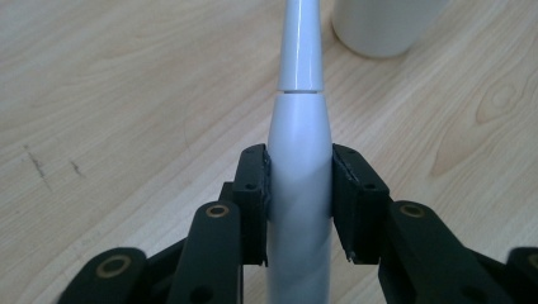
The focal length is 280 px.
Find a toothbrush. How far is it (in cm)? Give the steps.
Position in the image: (300, 146)
Endpoints: (269, 152), (331, 152)
Size in the image = 331 - 269 = 62 px
Physical size: about 2.2 cm
Depth = focal length * physical size / size in the image = 280 * 2.2 / 62 = 9.9 cm
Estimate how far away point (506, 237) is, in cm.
17.9
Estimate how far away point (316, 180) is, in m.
0.09
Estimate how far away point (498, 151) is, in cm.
19.5
